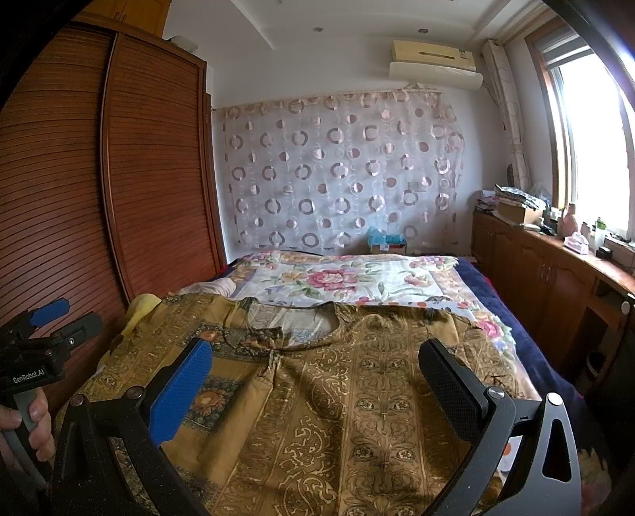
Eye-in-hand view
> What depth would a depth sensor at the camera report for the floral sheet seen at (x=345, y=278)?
approximately 1.28 meters
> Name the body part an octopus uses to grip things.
Its suckered arms
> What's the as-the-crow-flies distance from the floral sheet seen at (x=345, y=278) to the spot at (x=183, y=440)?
approximately 1.13 meters
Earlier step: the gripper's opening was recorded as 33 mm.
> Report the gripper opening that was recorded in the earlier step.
33 mm
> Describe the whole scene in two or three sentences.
A gold-brown patterned garment is spread out on a bed with floral bedding, with black and blue gripper jaws in the foreground. A large reddish-brown slatted wardrobe stands on the left, and a long wooden counter with assorted items runs below a bright window on the right. A sheer curtain with a circle pattern hangs on the far wall beneath an air conditioner.
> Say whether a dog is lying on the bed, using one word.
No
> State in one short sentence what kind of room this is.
This is a bedroom.
